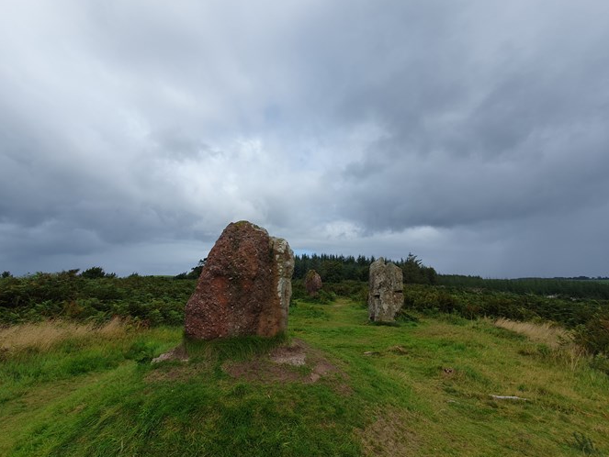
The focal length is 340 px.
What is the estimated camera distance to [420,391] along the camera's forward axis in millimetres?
8064

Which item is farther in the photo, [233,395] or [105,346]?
[105,346]

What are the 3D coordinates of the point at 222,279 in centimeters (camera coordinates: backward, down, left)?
(-761, 115, 181)

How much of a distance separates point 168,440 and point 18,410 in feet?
15.7

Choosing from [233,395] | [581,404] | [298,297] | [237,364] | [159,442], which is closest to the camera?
[159,442]

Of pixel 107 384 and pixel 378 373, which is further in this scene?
pixel 378 373

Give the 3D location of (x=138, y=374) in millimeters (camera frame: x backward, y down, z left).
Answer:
(-6775, 2891, 3254)

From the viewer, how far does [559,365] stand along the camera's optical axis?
1074cm

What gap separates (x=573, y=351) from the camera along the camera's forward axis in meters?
11.5

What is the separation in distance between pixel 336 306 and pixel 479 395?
17.9m

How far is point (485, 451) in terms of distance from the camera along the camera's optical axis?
568 cm

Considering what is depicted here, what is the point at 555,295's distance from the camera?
5494 cm

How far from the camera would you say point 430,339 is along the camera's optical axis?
13893mm

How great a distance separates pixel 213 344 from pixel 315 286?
2399cm

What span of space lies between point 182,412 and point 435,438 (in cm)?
423

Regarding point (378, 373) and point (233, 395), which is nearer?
point (233, 395)

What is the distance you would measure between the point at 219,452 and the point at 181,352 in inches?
119

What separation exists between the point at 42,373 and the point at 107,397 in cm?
460

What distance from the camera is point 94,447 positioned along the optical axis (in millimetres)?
4854

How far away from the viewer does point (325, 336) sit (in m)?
14.1

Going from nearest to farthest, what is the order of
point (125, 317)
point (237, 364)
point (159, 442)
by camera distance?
point (159, 442), point (237, 364), point (125, 317)

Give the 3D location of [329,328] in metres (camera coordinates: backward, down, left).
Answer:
(-16.10, 4.71, -1.17)

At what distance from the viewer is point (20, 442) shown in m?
5.49
